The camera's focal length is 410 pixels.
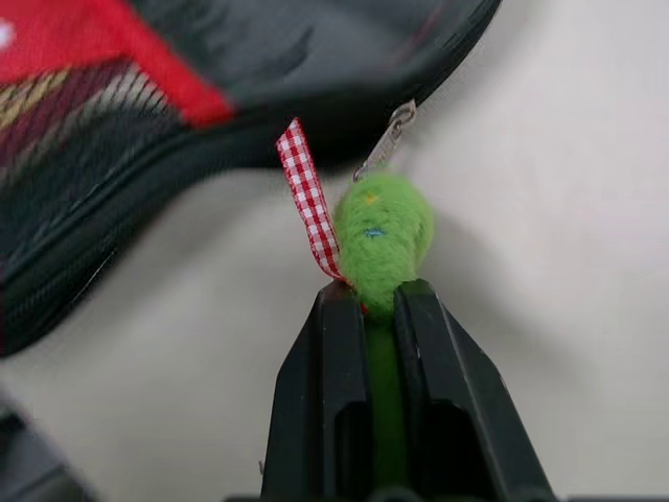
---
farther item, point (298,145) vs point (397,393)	point (298,145)
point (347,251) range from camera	89mm
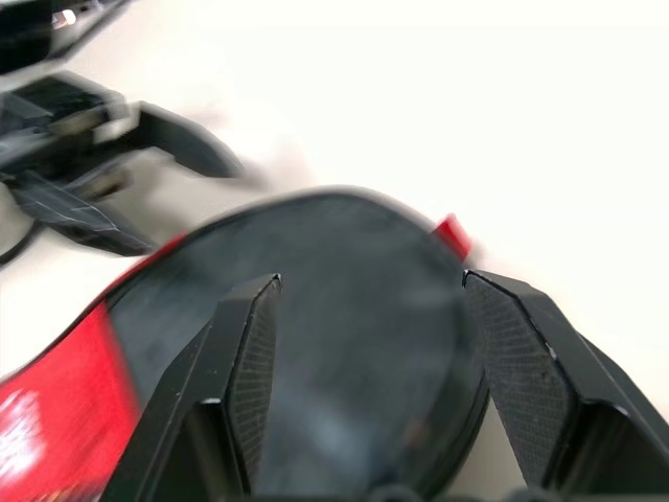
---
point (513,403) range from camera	77mm
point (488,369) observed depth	91mm
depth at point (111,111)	211mm
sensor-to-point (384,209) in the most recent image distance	192mm
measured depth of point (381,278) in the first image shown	82mm
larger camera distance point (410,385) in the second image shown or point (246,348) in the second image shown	point (410,385) in the second image shown
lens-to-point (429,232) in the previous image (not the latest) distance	102mm
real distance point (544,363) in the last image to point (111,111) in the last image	226mm
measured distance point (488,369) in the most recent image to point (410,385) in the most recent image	53mm
